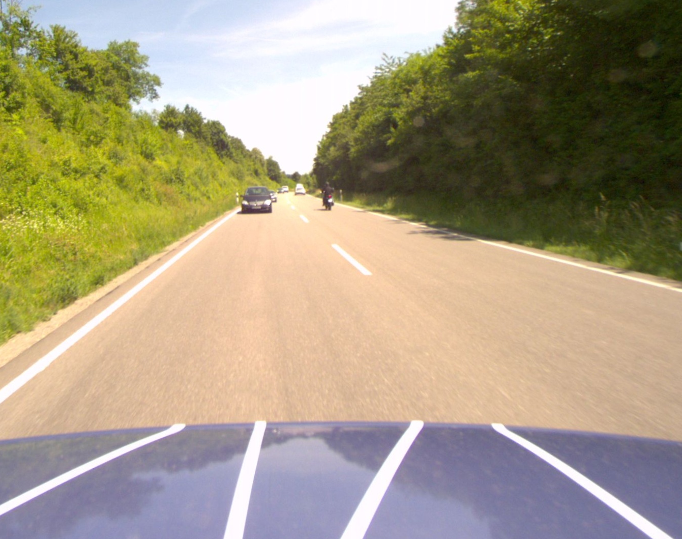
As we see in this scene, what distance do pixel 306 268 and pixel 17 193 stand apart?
10.2 meters

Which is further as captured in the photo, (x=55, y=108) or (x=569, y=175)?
(x=55, y=108)

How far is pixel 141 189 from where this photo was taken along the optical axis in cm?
2760

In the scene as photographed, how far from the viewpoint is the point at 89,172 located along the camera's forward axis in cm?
1994

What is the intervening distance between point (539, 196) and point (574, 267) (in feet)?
33.5

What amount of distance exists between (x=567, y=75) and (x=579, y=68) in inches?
30.1

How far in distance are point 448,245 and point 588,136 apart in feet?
21.5

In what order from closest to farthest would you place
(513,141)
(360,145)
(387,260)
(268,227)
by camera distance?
(387,260) → (268,227) → (513,141) → (360,145)

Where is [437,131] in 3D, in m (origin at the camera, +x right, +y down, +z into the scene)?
(5.65, -8.44, 28.51)

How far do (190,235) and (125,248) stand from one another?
10.2ft

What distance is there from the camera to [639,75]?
45.7 feet

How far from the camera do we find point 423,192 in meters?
33.3

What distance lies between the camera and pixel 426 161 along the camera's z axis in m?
30.4

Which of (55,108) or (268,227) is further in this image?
(55,108)

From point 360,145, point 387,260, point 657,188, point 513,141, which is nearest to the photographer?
point 387,260

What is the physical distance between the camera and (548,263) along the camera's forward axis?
10.4m

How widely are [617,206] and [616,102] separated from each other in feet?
9.89

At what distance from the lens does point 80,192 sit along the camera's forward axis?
16457 mm

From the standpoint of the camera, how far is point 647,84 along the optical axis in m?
14.1

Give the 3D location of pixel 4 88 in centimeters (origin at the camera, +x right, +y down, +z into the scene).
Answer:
(-1892, -993, 2199)

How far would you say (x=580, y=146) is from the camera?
1633 centimetres

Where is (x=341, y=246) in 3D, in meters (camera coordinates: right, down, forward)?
(-0.10, -0.66, 13.02)

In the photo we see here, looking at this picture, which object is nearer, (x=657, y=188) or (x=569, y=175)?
(x=657, y=188)
